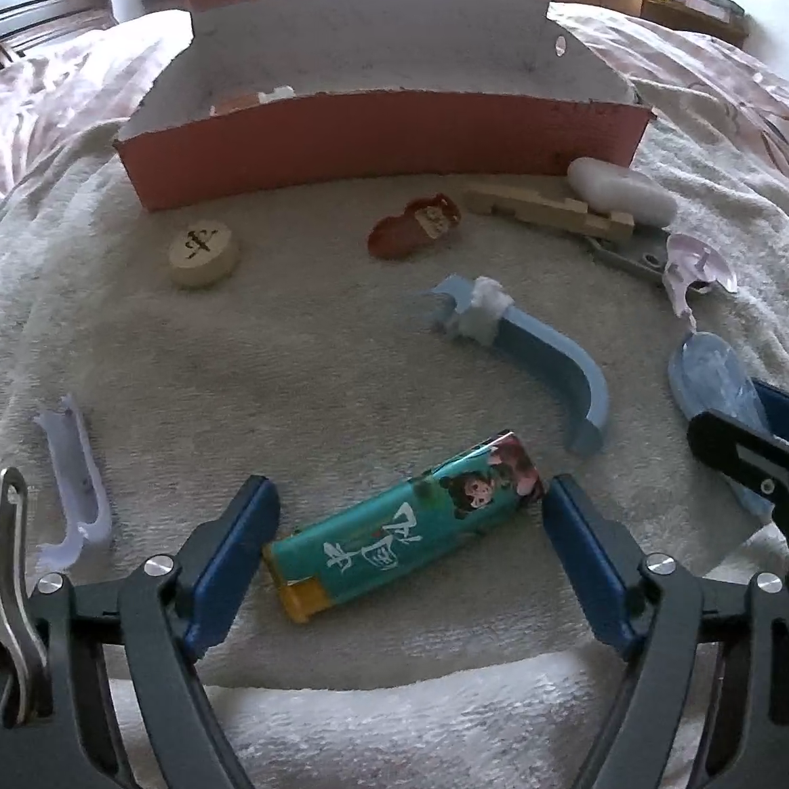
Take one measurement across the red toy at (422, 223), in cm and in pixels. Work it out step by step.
True size ~ 4.1 cm
Endpoints: (366, 246), (460, 209)
Size in pixels = sqrt((460 - 366)**2 + (246 - 209)**2) = 101 px
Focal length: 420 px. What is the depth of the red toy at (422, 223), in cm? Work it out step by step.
Depth = focal length * true size / size in pixels = 420 * 4.1 / 101 = 17.0 cm
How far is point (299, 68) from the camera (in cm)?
25.6
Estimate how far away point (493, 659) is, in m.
0.095
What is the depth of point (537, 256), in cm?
16.8
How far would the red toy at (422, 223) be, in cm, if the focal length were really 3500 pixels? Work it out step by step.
Depth = focal length * true size / size in pixels = 3500 * 4.1 / 101 = 142.1 cm
